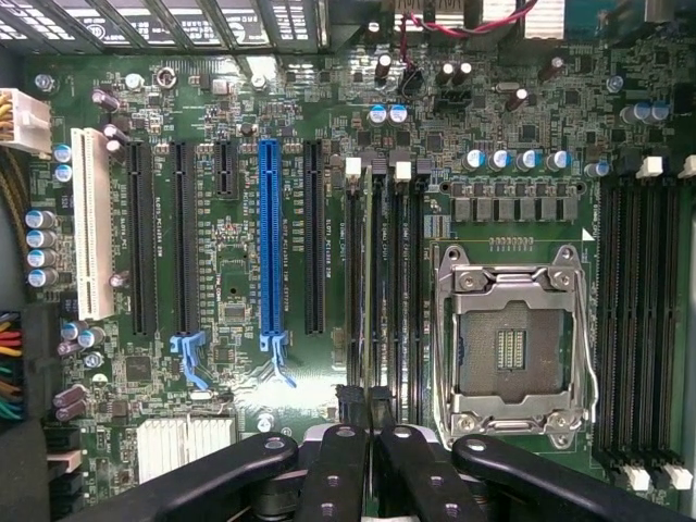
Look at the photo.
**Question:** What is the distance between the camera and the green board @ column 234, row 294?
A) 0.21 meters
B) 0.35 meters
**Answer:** A)

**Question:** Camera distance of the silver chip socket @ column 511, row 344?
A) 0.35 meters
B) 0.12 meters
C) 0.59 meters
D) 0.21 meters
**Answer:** D)

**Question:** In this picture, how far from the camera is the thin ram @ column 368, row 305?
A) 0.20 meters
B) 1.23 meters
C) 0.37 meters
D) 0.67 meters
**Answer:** A)

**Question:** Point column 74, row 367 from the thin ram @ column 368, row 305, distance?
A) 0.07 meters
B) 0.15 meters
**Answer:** B)

